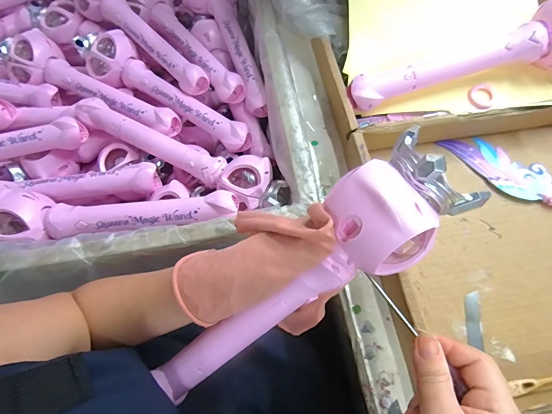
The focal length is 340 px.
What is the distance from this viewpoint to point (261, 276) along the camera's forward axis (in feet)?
0.87

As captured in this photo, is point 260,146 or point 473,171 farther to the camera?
point 260,146

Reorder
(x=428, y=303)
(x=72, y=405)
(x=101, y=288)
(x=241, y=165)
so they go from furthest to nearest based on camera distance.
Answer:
(x=241, y=165), (x=428, y=303), (x=101, y=288), (x=72, y=405)

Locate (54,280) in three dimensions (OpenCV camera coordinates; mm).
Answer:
(-284, 95, 416)

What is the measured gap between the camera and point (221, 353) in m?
0.32

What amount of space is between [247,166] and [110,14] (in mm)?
406

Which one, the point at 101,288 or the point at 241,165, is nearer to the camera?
the point at 101,288

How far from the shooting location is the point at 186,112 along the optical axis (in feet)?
1.83

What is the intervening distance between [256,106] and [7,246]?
40.8cm

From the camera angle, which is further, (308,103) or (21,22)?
(21,22)

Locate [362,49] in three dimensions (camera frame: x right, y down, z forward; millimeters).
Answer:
(126, -233, 505)

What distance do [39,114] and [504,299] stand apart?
73.0 centimetres

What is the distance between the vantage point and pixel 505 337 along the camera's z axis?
413 millimetres

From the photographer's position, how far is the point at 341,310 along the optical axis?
423 millimetres

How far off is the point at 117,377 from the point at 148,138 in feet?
1.22

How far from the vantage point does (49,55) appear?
56.5 centimetres

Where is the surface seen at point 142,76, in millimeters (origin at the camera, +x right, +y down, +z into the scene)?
(-234, -227, 575)

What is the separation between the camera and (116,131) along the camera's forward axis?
0.53 m

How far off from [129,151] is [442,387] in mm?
516

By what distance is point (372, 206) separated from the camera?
233 millimetres

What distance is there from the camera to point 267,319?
0.31 meters

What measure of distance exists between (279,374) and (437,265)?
267 mm

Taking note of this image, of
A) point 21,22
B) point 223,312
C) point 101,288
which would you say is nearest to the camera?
point 223,312
